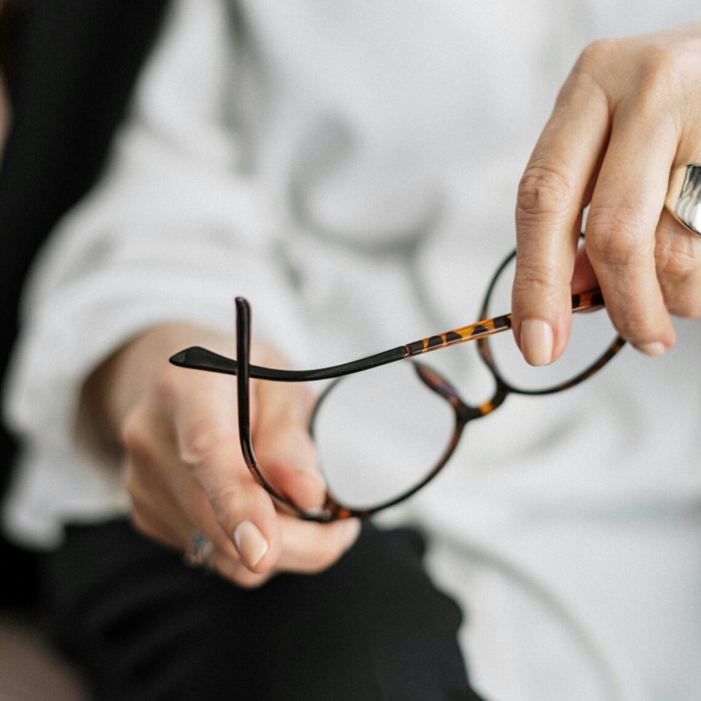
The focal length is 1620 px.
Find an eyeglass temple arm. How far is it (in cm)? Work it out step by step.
Pixel: (368, 360)
Edge pixels: (173, 363), (599, 308)
Apparent size = √((599 - 173)² + (363 - 308)²) = 430 px
Physical size ≈ 12.7 cm
Depth = focal length × physical size / apparent size = 1620 × 12.7 / 430 = 47.8 cm
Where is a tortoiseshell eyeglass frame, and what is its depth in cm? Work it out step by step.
Pixel: (373, 362)
Edge pixels: (170, 362), (620, 346)
Apparent size = √((620 - 170)² + (362 - 346)²) = 450 px
Physical size ≈ 13.4 cm
Depth = focal length × physical size / apparent size = 1620 × 13.4 / 450 = 48.2 cm
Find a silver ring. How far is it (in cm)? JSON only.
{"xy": [700, 199], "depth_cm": 49.5}
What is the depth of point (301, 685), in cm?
57.8
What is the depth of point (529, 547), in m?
0.705
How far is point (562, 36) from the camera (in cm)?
71.5
